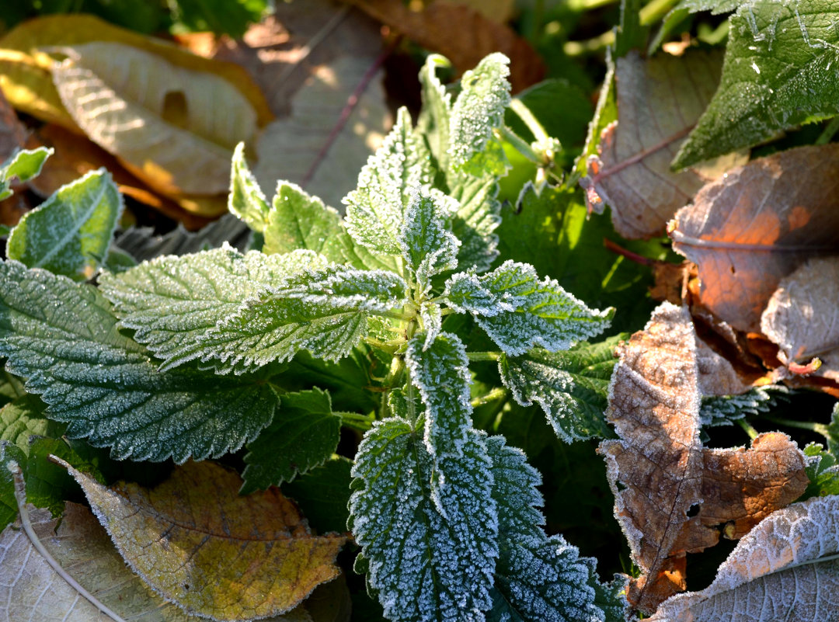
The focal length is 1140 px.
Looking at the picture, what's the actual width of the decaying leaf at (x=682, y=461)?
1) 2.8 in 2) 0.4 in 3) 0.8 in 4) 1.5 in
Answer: 4
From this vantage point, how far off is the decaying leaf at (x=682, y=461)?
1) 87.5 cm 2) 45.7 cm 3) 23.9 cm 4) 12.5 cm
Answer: 3
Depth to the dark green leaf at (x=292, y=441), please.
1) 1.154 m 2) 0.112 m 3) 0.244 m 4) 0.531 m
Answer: 3
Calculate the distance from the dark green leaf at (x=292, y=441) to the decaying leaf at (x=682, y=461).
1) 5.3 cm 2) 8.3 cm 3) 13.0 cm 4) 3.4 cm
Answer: 2
